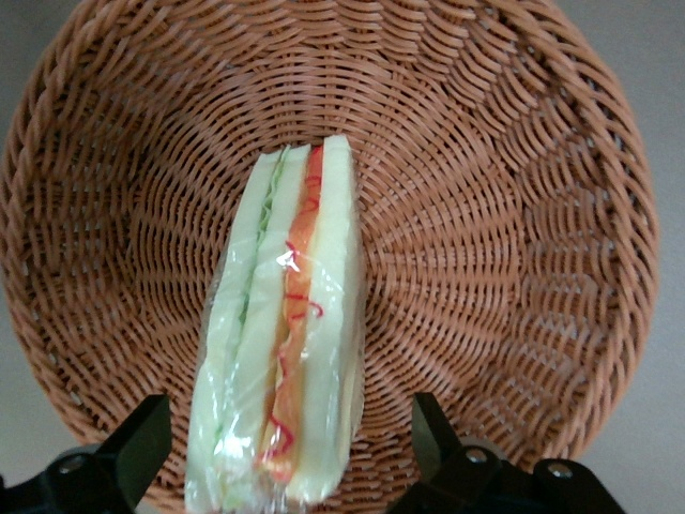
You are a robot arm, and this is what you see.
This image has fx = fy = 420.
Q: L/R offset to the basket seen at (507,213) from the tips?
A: Right: 9.4 cm
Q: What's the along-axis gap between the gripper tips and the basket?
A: 5.7 cm
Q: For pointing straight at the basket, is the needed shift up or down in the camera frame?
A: Up
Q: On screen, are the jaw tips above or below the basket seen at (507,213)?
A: Below
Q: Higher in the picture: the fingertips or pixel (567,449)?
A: The fingertips
